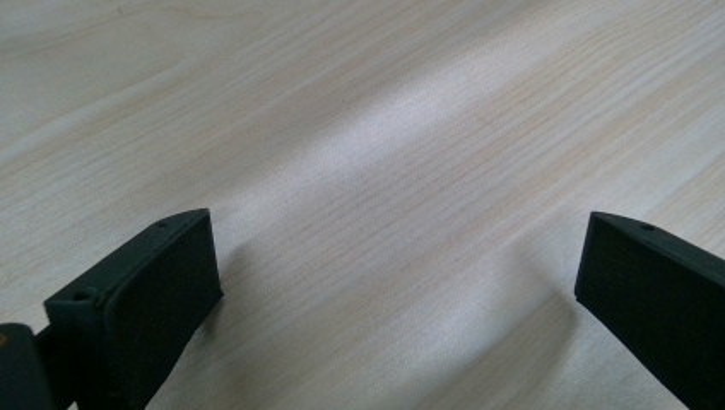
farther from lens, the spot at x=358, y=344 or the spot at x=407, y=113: the spot at x=407, y=113
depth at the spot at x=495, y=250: 10.8 cm
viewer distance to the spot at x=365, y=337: 9.9 cm
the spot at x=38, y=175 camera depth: 10.9 cm
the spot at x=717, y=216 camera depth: 11.5 cm
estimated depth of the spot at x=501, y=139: 12.0 cm
